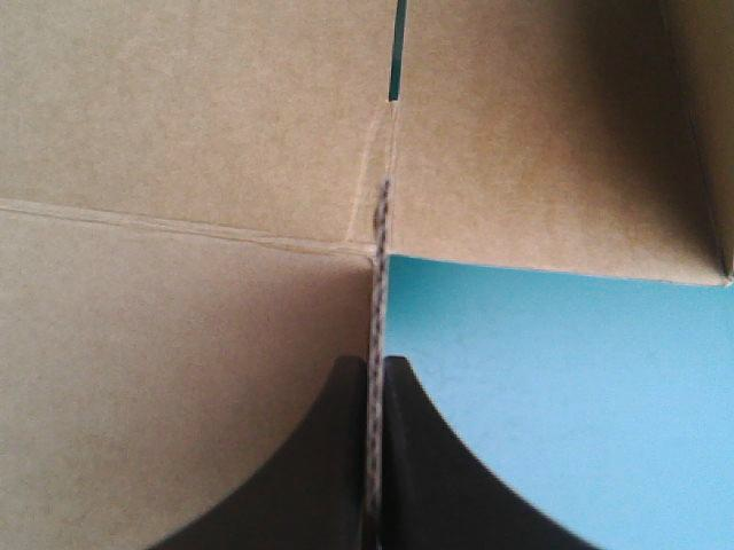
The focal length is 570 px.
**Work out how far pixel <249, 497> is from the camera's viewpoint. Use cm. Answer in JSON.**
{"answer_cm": 7.0}

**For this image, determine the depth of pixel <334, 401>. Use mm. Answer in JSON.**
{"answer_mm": 97}

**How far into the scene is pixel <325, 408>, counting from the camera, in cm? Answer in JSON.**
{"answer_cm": 9.5}

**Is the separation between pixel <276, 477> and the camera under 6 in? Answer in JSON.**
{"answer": true}

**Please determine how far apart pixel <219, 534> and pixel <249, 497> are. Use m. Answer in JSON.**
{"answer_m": 0.009}

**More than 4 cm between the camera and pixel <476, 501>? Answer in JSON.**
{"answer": true}

